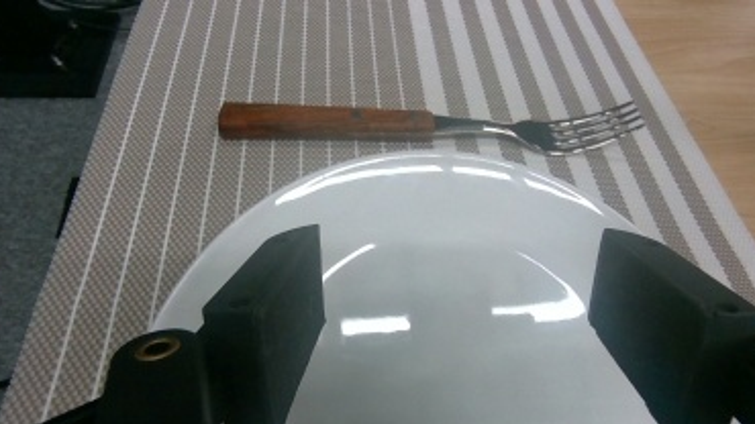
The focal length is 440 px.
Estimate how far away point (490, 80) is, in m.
0.250
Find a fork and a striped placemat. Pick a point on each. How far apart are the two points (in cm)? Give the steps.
Fork: at (247, 121), depth ≈ 19.9 cm
Striped placemat: at (502, 60), depth ≈ 26.1 cm
Difference in the image plane ≈ 13.8 cm
Depth difference = 26.1 − 19.9 = 6.2 cm
Total distance = √(difference in the image plane² + depth difference²) = √(13.8² + 6.2²) = 15.1 cm
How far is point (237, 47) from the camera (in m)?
0.238
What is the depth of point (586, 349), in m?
0.168
